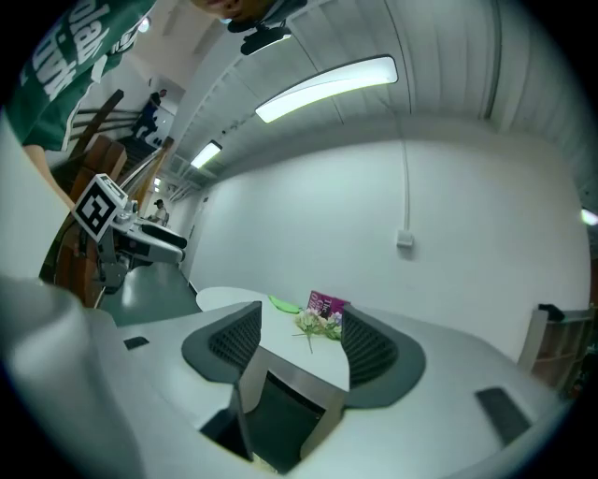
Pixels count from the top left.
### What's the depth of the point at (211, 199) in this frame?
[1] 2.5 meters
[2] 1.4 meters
[1]

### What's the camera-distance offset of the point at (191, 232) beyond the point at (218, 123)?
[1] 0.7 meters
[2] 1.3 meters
[2]

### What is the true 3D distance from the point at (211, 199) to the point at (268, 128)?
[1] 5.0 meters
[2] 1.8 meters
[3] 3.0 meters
[2]

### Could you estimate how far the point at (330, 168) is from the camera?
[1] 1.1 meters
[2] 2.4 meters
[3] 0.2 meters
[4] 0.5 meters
[1]

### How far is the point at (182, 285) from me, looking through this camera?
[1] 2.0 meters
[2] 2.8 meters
[1]

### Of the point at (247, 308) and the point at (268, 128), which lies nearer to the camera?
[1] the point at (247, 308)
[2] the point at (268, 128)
[1]

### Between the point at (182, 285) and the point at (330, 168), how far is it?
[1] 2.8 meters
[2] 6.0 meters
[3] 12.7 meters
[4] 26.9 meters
[1]

